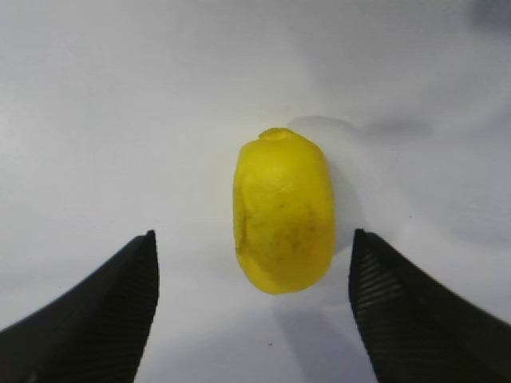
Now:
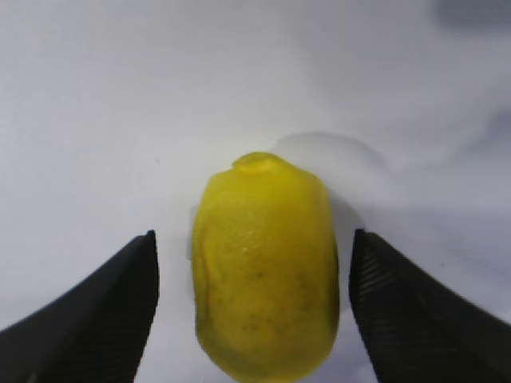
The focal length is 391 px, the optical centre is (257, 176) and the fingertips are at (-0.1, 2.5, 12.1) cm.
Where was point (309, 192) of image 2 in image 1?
[314, 152]
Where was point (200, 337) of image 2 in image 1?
[239, 256]
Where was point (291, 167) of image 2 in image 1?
[301, 137]
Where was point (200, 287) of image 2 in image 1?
[239, 215]
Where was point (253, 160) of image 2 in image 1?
[273, 132]
